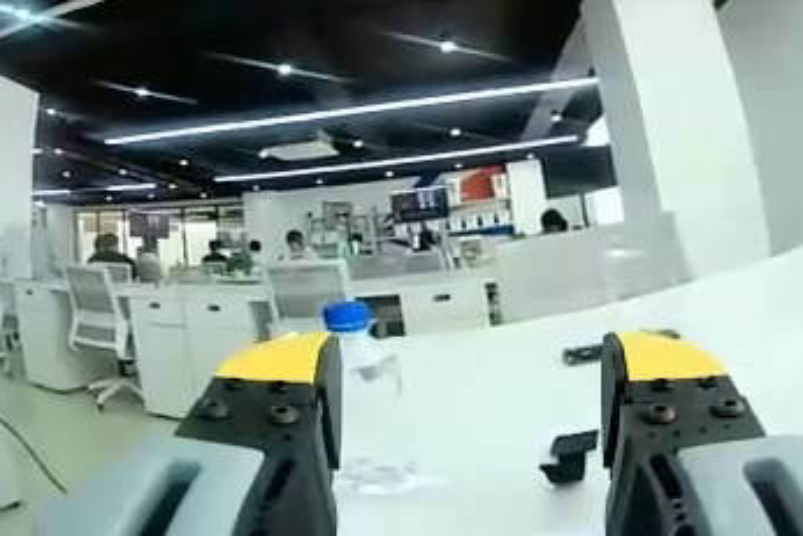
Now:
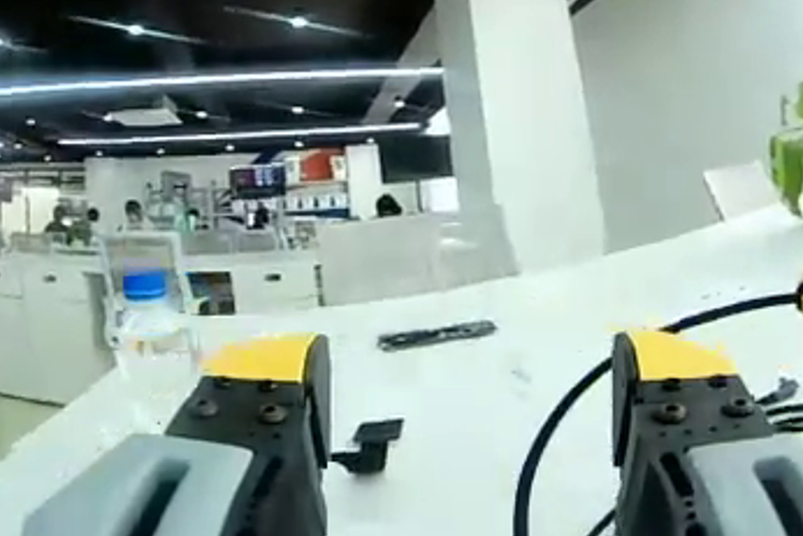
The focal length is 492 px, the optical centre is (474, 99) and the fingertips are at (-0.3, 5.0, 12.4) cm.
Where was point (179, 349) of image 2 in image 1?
[385, 375]
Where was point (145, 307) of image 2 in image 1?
[351, 338]
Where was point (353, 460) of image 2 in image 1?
[554, 471]
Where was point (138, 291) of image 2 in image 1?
[341, 323]
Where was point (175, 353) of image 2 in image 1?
[381, 379]
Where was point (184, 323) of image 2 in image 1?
[386, 351]
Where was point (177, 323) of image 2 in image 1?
[379, 351]
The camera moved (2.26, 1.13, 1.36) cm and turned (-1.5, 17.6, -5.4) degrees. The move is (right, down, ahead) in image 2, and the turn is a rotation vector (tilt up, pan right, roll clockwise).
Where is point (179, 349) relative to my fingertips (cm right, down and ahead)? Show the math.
In image 1: (385, 375)
Lens distortion: too large to triangulate
Estimated depth ≈ 23.9 cm
Right of the camera ≈ -18.6 cm
Down from the camera ≈ 15.8 cm
From the fingertips = (right, down, depth) − fingertips = (-18.6, 15.8, 23.9) − (-0.3, 5.0, 12.4) = (-18.3, 10.8, 11.5) cm
Between the fingers? no
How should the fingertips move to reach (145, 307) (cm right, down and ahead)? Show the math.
In image 1: (351, 338)
Lens distortion: too large to triangulate
Estimated depth ≈ 24.1 cm
Right of the camera ≈ -21.1 cm
Down from the camera ≈ 13.3 cm
From the fingertips = (right, down, depth) − fingertips = (-21.1, 13.3, 24.1) − (-0.3, 5.0, 12.4) = (-20.8, 8.3, 11.7) cm
Between the fingers? no
